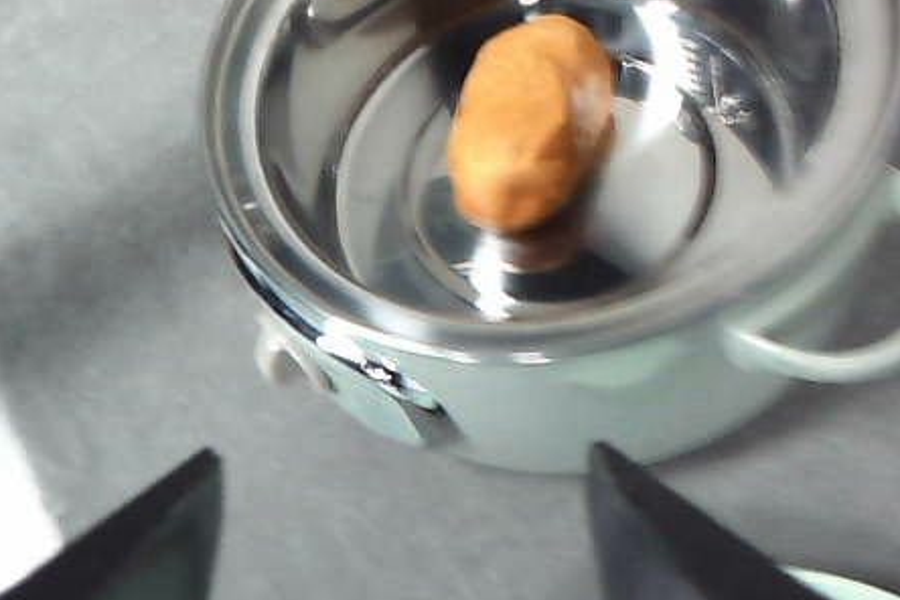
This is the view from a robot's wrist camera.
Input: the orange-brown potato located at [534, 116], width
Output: 62 mm, roughly.
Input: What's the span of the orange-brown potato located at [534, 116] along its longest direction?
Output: Around 88 mm long.
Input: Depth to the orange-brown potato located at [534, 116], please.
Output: The orange-brown potato located at [534, 116] sits about 336 mm away.
